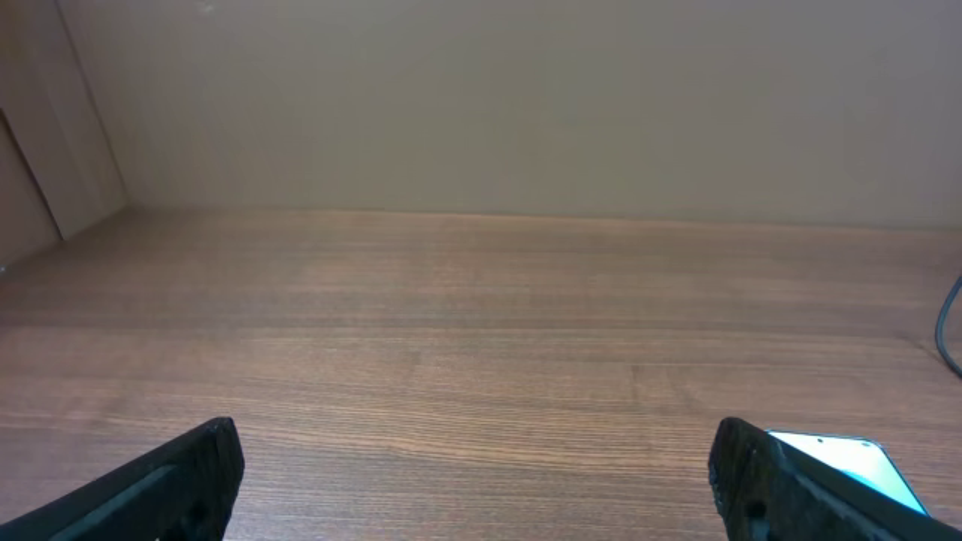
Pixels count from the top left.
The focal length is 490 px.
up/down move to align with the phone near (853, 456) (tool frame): 0.160 m down
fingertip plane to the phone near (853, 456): 0.146 m
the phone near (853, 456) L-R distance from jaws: 0.228 m right
